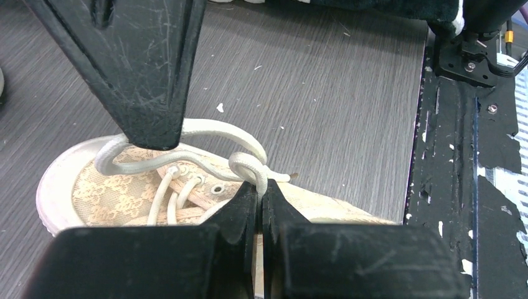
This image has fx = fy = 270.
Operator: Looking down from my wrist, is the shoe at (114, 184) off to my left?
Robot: Yep.
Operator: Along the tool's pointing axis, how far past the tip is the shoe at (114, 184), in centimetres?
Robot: 1.7
